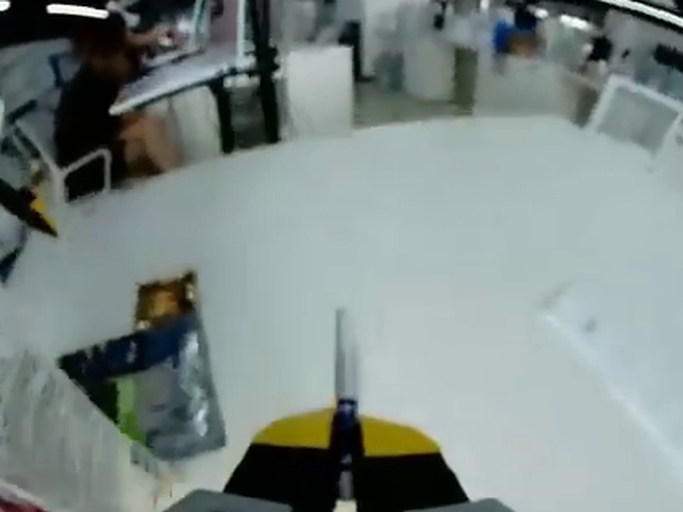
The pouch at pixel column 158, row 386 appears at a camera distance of 0.201 m.
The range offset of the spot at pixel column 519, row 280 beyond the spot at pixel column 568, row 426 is 0.106 m.
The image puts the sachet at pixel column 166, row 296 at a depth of 0.272 m.
